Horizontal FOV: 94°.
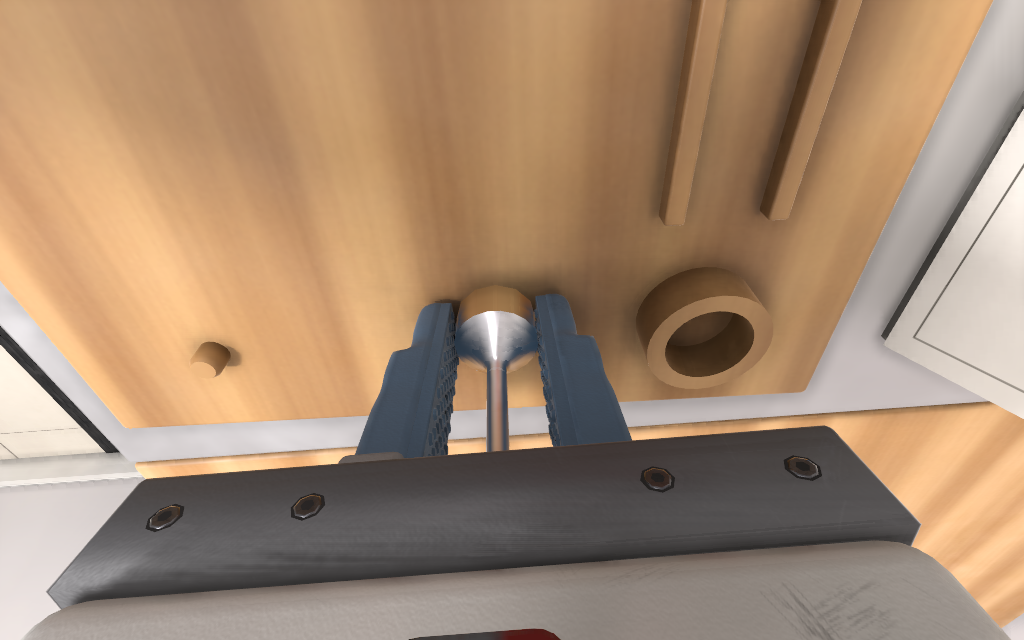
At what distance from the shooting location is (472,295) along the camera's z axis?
0.158 metres

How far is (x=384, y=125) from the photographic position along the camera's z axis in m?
0.126

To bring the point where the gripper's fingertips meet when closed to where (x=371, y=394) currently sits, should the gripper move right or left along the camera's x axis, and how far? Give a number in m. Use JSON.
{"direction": "left", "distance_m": 0.049}

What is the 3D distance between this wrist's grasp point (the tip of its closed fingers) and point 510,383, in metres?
0.033

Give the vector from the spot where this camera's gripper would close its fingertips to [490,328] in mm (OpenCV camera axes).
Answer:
(-1, 1, -17)

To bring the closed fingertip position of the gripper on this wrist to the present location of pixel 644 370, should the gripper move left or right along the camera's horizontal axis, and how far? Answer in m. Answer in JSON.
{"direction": "right", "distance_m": 0.056}

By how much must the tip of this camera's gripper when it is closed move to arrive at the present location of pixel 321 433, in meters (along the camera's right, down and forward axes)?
(-0.082, 0.050, 0.057)

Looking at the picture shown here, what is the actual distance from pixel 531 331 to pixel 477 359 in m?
0.019

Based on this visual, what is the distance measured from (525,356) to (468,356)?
0.018m

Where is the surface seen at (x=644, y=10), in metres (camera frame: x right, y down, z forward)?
(0.031, -0.072, 0.112)

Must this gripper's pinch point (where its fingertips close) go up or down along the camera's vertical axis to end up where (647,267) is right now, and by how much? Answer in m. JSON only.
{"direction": "up", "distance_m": 0.019}

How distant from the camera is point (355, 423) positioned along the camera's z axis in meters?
0.217

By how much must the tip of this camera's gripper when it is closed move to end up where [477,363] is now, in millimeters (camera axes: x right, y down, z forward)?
(-5, 12, -15)

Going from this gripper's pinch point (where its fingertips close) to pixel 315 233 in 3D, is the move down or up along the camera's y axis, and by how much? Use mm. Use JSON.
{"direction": "up", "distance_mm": 28}

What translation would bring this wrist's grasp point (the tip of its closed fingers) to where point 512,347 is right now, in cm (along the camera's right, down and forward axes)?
(0.6, 0.7, -1.7)

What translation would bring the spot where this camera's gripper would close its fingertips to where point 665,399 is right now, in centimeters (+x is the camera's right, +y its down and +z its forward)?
(6.8, 3.1, 3.2)

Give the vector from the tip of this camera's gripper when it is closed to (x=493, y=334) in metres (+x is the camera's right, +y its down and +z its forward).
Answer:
(0.000, 0.003, -0.018)

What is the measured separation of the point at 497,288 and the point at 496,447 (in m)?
0.056

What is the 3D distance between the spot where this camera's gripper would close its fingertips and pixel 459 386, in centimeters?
3.7

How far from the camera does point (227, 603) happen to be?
57 mm
